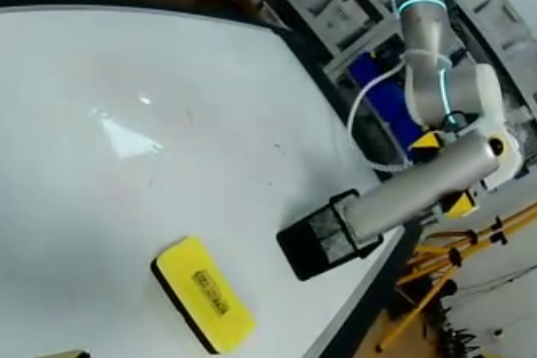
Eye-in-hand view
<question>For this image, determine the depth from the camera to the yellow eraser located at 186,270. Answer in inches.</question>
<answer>11.6 inches</answer>
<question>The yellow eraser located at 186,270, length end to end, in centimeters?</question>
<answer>11.0 centimeters</answer>
